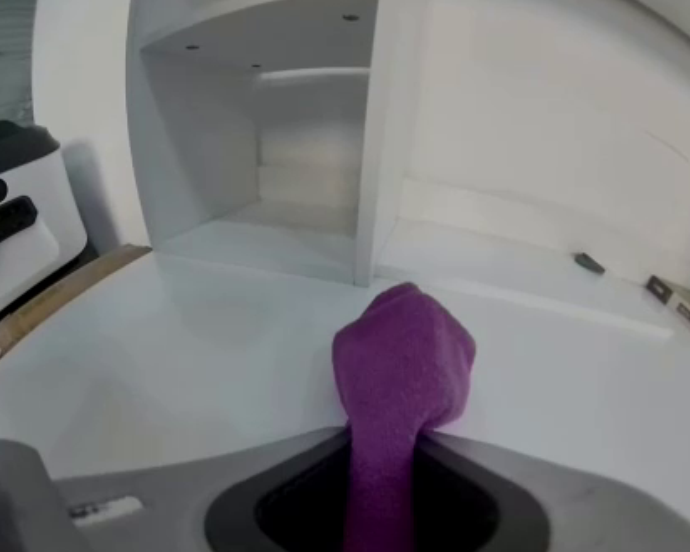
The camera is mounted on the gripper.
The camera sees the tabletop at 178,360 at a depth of 0.154 meters.
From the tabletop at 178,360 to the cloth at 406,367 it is 0.155 meters.
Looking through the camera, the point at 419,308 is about 0.094 meters away.
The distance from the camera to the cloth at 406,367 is 0.081 meters.
